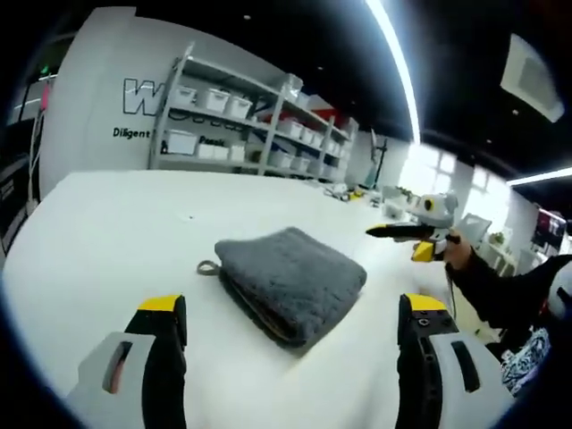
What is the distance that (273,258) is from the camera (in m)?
0.249

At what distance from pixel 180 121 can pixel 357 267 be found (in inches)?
106.40

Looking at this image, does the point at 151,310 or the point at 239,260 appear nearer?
the point at 151,310

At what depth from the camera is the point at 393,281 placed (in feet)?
1.176

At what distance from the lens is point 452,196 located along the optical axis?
270 mm

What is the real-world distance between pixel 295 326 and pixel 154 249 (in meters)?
0.251

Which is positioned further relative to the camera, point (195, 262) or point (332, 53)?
point (332, 53)

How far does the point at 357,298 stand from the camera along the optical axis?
0.283 meters

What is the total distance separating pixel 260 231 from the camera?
44.0cm

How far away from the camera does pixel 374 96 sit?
3219 millimetres

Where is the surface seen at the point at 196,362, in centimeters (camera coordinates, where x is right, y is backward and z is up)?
(-8.7, -12.0, -13.9)

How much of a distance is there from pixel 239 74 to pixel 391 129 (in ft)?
15.313

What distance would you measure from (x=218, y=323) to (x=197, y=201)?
419 mm

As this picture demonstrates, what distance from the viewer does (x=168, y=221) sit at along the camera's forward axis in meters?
0.355

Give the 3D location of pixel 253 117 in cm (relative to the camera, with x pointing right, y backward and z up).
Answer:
(-52.4, -248.0, 140.0)

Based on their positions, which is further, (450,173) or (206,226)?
(450,173)

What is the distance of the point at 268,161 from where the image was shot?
3279mm

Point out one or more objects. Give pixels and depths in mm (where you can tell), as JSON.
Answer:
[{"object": "grey towel", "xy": [290, 279], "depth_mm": 213}, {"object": "white table", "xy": [98, 232]}, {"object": "small loop tag", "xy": [207, 266], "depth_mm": 264}]
